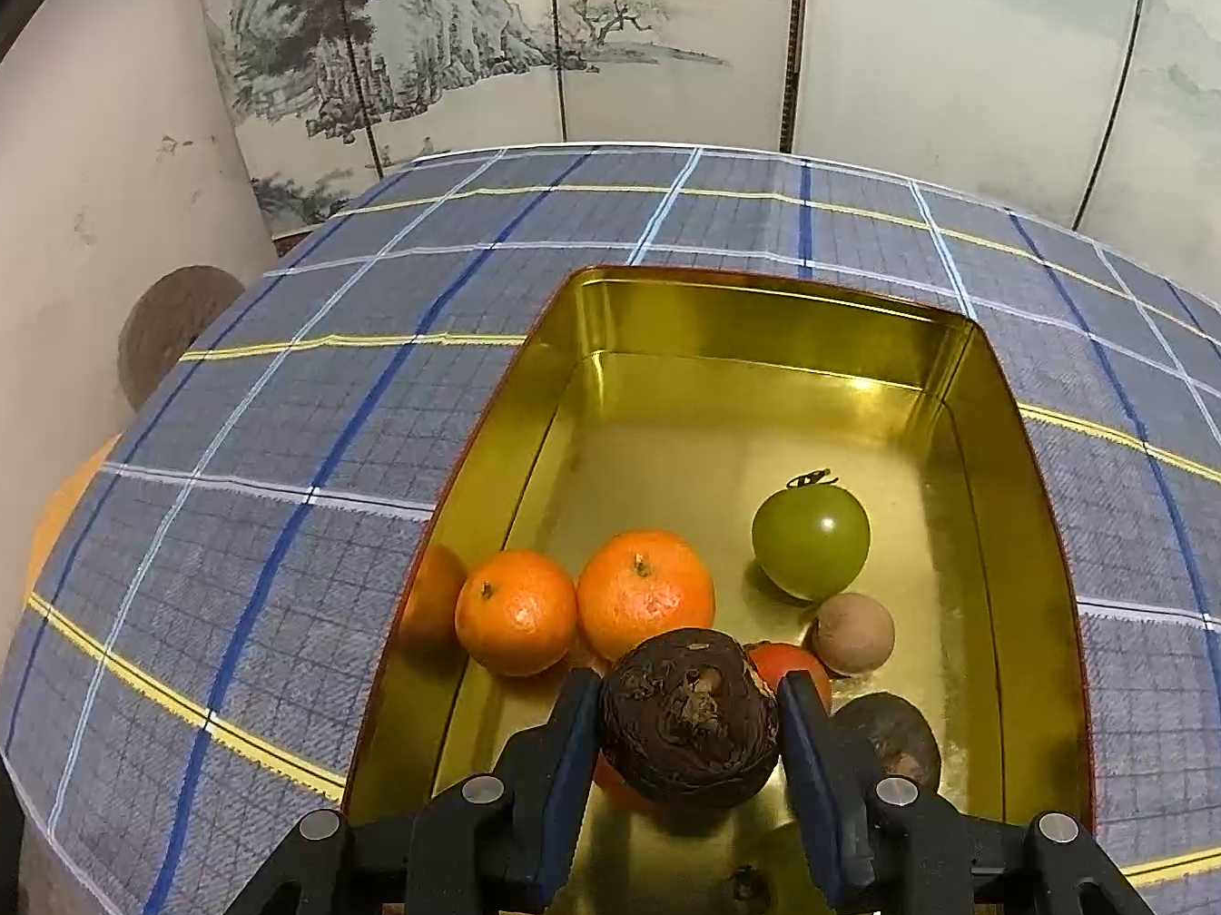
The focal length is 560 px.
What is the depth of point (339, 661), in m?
0.167
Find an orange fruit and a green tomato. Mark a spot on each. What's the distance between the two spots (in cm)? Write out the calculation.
Orange fruit: pixel (646, 585), depth ≈ 15.0 cm
Green tomato: pixel (808, 532), depth ≈ 16.0 cm
Gap in the image plane ≈ 4.8 cm
Depth gap = 16.0 - 15.0 = 1.0 cm
Distance = √(gap in the image plane² + depth gap²) = √(4.8² + 1.0²) = 4.9 cm
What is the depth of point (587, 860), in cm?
13.5
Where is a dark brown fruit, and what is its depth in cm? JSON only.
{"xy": [686, 712], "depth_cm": 9.7}
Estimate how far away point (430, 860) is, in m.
0.058
